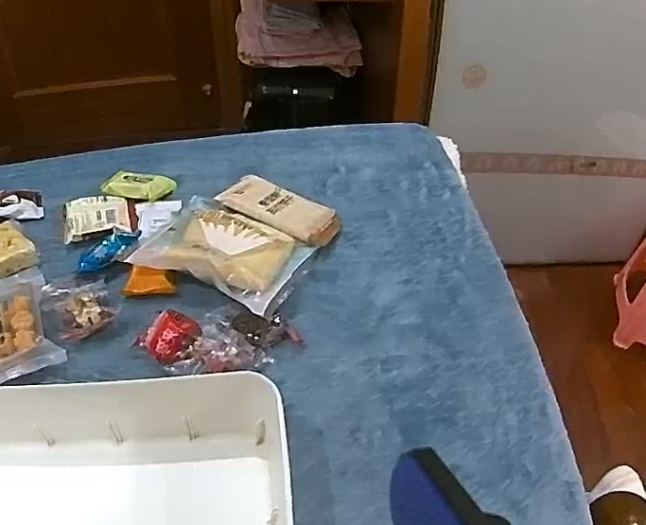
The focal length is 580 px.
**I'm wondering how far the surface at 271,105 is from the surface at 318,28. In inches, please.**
8.6 in.

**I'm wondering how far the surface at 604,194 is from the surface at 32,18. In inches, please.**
65.2 in.

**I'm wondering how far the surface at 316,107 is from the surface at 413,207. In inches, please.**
30.5 in.

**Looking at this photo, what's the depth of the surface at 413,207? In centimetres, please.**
63.5 cm.

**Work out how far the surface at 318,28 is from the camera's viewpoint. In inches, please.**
51.1 in.

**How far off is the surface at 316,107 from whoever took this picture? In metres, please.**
1.339 m.

